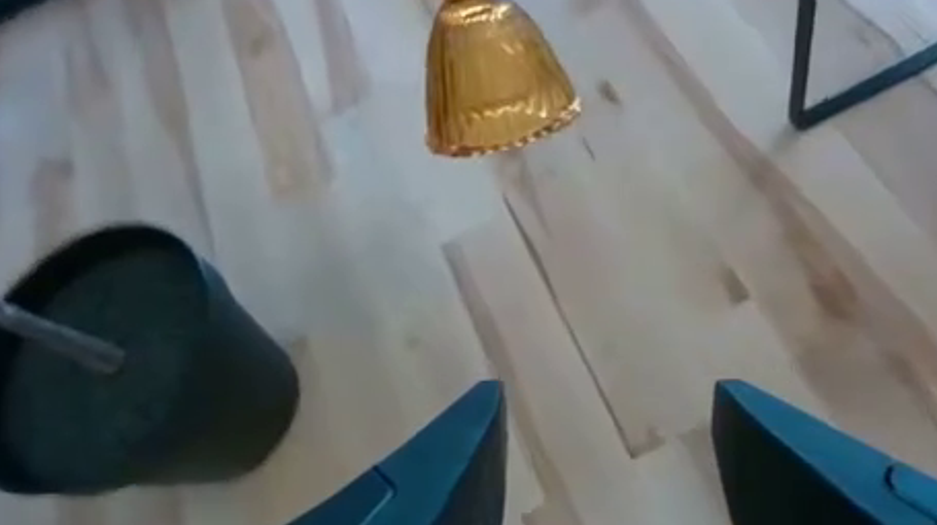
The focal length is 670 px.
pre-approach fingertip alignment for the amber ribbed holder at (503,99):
left by 1.3 in, then up by 1.5 in
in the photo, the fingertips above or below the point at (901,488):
above
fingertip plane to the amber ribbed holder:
7.0 in
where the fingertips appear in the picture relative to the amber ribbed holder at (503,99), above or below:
below
